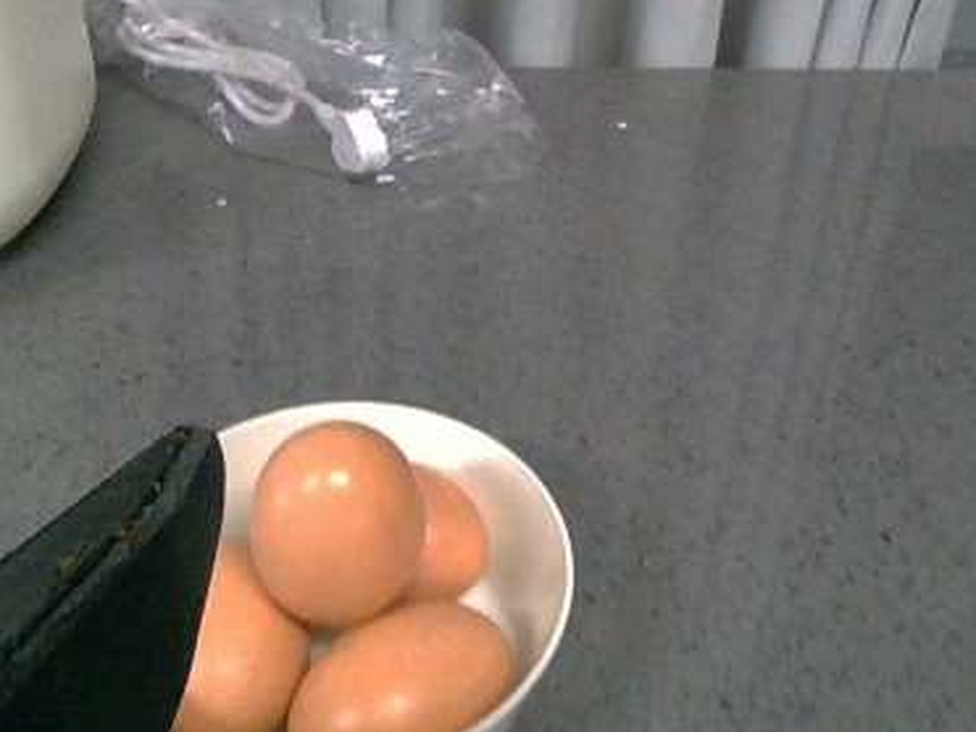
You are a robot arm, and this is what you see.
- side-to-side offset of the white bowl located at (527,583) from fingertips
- Left 1.3 cm.
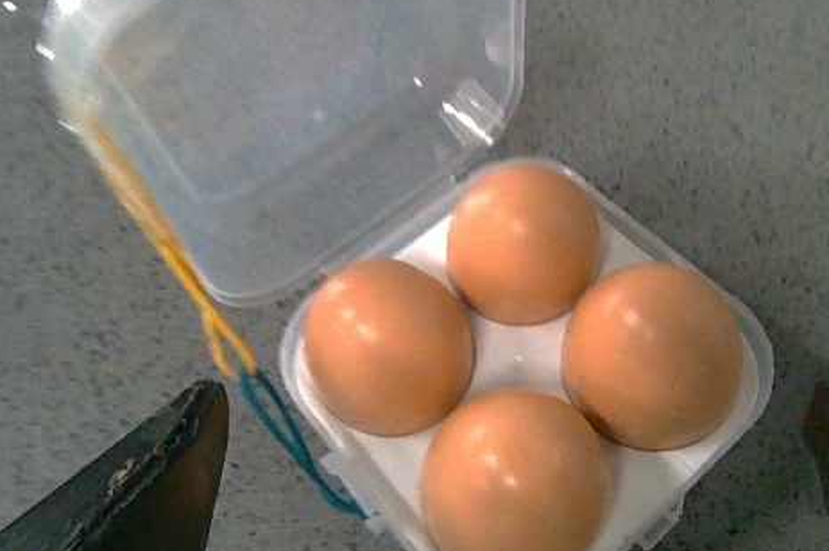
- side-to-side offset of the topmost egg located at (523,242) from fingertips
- Right 1.1 cm.
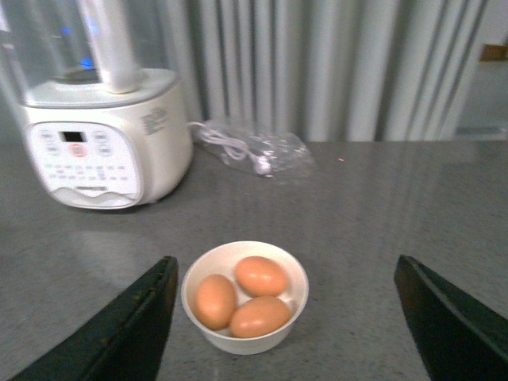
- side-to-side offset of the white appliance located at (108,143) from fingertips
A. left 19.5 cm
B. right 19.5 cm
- A.
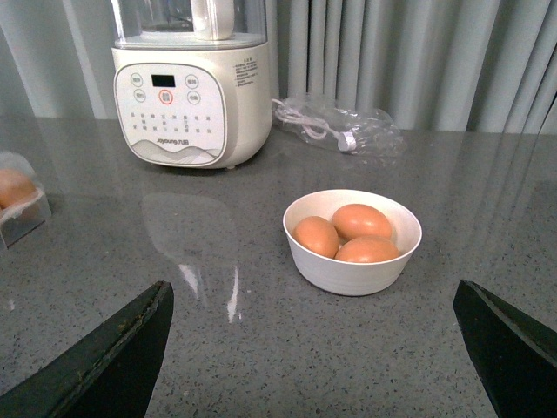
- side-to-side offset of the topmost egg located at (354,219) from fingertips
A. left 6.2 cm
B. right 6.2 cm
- B.
